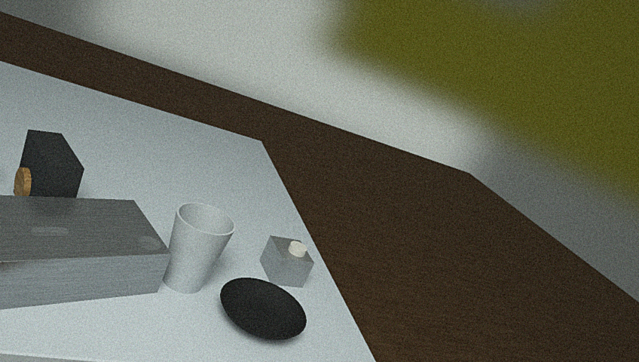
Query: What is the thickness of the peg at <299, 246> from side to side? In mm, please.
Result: 30
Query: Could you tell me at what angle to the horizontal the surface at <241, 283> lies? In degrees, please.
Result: 48
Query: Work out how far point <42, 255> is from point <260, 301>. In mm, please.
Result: 304
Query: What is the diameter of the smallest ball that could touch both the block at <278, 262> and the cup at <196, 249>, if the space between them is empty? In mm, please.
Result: 112
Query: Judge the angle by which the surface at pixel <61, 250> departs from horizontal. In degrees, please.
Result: 0
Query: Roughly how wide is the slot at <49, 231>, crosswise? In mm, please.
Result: 17
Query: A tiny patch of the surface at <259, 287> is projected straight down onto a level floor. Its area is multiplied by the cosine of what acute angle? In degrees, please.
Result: 44
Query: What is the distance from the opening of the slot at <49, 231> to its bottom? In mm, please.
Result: 7
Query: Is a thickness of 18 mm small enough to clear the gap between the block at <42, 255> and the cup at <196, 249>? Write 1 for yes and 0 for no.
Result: 0
